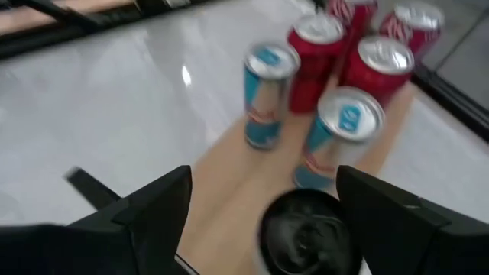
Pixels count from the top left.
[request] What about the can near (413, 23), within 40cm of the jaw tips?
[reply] Yes
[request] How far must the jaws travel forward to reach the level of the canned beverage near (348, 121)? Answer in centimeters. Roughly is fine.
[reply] Around 9cm
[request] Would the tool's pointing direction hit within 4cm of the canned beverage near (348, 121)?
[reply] No
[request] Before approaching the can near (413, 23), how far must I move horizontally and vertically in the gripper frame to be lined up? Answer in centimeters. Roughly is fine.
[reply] Right 18cm / up 8cm
